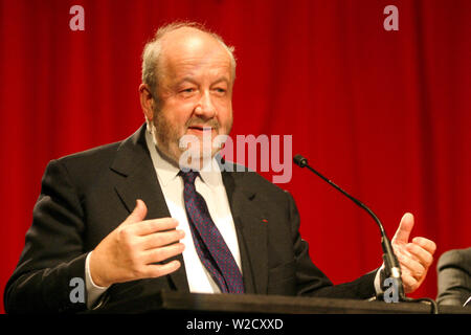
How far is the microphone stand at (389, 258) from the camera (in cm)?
446.0
